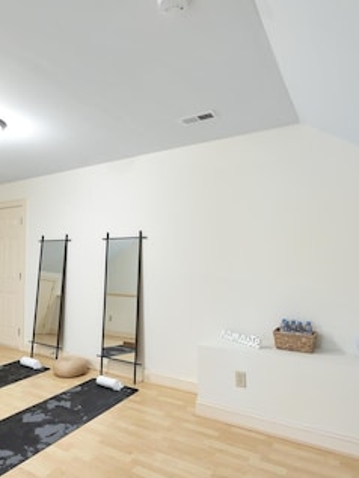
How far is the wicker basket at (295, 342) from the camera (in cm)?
260.8
